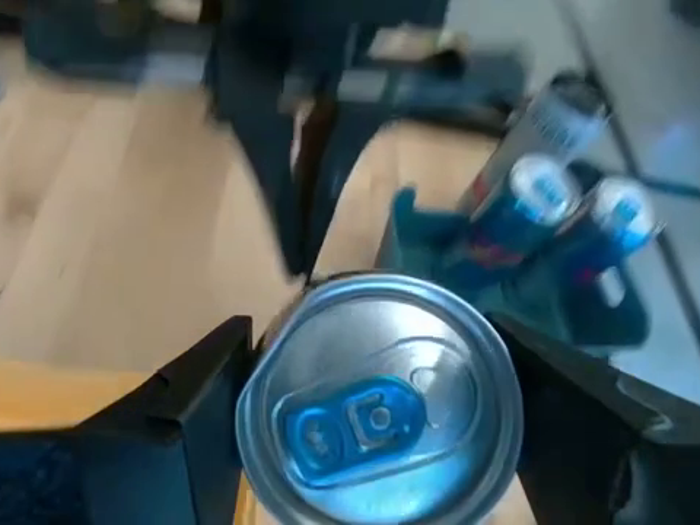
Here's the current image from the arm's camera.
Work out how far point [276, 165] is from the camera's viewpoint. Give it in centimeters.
Around 17.9 cm
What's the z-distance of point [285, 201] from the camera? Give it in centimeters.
Around 18.7 cm
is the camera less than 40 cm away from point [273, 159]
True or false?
True
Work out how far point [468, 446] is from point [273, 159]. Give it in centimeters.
Around 12.6 cm
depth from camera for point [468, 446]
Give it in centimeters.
Around 9.0 cm
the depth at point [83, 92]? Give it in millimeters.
Around 474 mm
